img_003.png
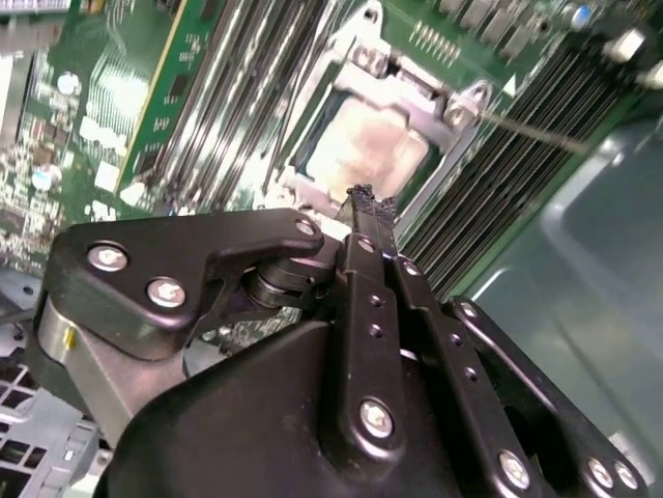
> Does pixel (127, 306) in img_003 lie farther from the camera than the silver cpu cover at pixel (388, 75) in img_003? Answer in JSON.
{"value": false}
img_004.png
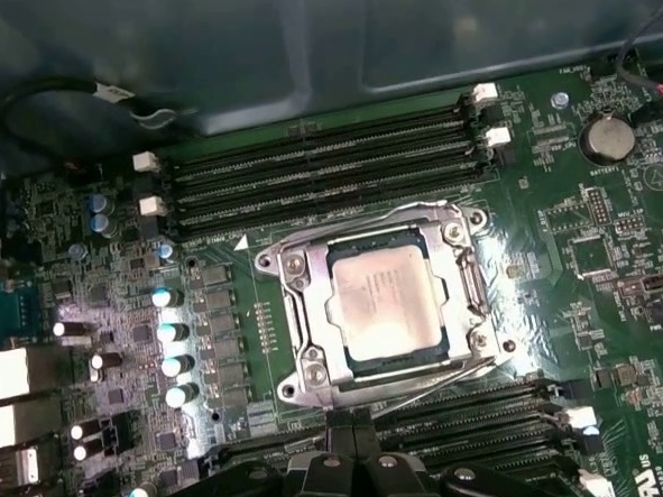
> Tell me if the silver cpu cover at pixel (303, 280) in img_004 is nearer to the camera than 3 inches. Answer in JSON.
{"value": false}
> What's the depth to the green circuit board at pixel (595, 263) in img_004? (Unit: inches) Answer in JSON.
{"value_in": 7.6}
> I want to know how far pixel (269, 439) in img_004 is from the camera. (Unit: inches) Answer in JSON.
{"value_in": 7.0}
